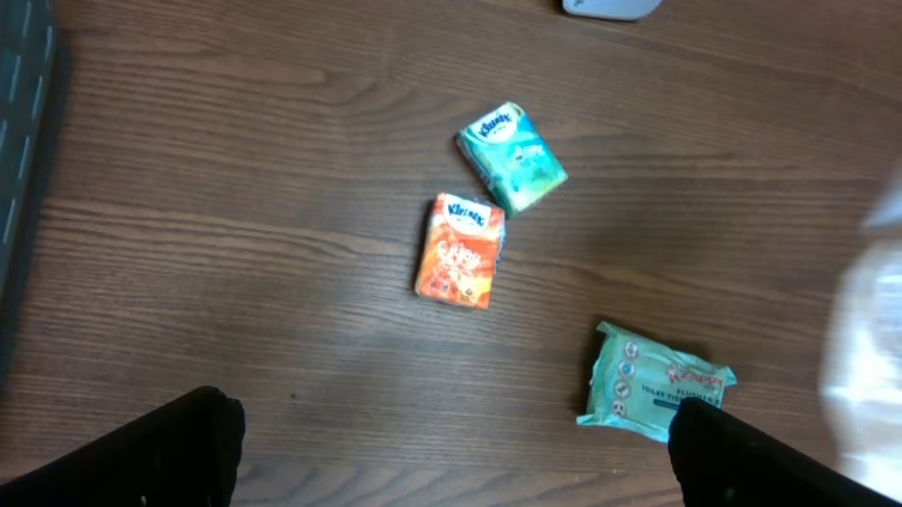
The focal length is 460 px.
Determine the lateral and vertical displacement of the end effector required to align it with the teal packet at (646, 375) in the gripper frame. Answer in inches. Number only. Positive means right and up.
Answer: (5.7, -6.3)
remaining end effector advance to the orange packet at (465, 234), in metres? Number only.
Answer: 0.222
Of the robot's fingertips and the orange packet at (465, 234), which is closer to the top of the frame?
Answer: the orange packet at (465, 234)
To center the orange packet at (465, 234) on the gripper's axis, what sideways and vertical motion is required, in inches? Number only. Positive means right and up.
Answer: (0.4, -2.2)
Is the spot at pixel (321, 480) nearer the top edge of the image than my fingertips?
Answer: no
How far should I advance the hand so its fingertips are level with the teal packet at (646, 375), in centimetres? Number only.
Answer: 19.9
